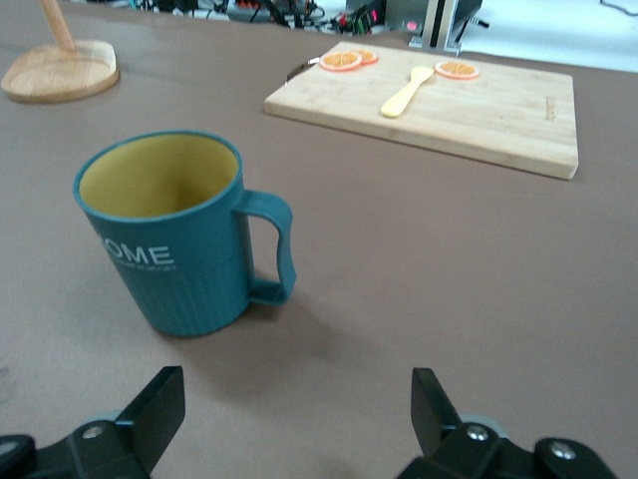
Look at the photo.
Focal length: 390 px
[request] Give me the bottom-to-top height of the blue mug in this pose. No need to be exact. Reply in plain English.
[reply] In this pose, the height of the blue mug is 95 millimeters.
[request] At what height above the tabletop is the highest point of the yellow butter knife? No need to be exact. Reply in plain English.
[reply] The top of the yellow butter knife is 27 millimeters above the tabletop.
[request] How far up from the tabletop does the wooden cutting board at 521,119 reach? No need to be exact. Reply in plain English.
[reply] The wooden cutting board at 521,119 rises 19 millimeters from the tabletop.
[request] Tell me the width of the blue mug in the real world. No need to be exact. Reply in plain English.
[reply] The width across the blue mug works out to 82 millimeters.
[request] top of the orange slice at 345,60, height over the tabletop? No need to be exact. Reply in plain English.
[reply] Measured up from the tabletop, the highest point of the orange slice at 345,60 is at 27 millimeters.
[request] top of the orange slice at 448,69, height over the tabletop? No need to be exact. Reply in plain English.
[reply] Measured up from the tabletop, the highest point of the orange slice at 448,69 is at 23 millimeters.
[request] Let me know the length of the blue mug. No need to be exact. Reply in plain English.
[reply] The object referred to as the blue mug is roughly 119 millimeters long.
